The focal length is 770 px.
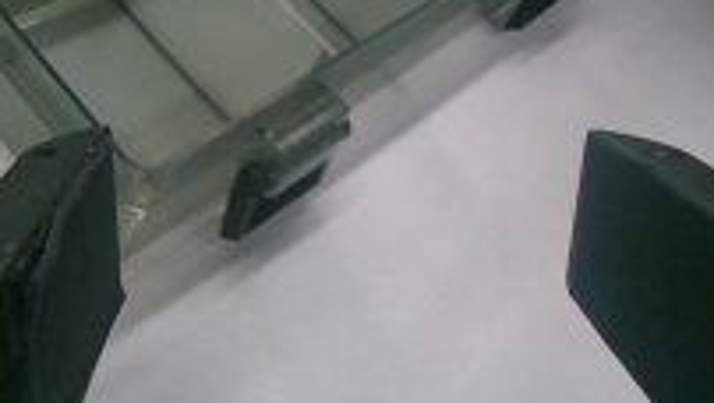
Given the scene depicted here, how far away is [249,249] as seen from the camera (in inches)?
6.59

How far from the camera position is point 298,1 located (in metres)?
0.211

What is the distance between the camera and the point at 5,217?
73 mm

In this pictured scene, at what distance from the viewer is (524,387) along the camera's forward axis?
0.179 m

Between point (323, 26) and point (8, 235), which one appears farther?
point (323, 26)

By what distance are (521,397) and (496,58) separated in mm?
101

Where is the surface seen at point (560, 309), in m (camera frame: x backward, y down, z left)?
(-0.194, 0.026, -0.049)

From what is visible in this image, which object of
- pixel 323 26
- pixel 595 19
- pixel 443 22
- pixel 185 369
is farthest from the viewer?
pixel 595 19

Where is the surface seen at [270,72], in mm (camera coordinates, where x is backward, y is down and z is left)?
(-160, -27, 19)

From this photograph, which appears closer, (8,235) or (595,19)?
(8,235)

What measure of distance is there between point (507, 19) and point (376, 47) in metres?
0.096

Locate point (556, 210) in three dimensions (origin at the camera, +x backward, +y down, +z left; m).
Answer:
(-0.210, 0.002, -0.052)

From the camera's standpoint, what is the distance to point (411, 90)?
0.211 metres

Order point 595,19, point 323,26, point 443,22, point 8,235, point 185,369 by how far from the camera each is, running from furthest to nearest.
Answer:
point 595,19 → point 323,26 → point 443,22 → point 185,369 → point 8,235

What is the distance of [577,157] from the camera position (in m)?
0.224

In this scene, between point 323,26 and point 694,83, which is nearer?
point 323,26

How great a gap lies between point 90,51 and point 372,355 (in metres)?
0.095

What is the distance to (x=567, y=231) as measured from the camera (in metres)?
0.208

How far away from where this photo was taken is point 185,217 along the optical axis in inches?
6.31

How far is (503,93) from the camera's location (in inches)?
8.84

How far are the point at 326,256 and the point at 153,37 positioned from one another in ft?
0.225

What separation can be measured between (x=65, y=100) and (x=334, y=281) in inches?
2.98

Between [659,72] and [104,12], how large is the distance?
0.579 ft
